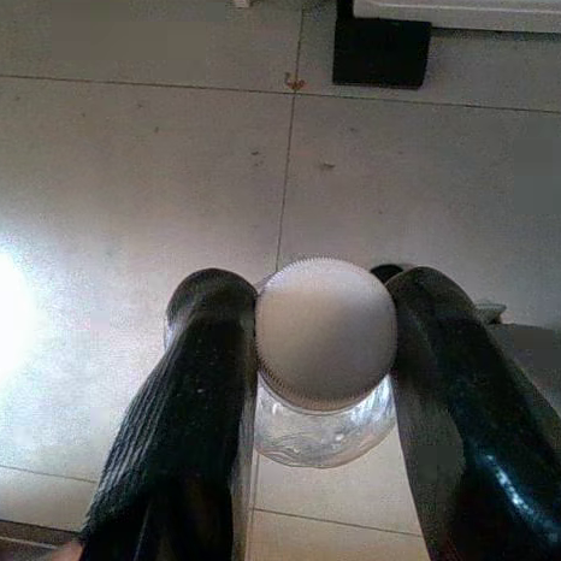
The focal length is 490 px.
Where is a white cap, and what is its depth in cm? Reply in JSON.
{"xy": [326, 335], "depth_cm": 8.7}
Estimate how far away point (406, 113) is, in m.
0.635
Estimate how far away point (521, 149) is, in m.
0.624
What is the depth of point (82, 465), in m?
0.736
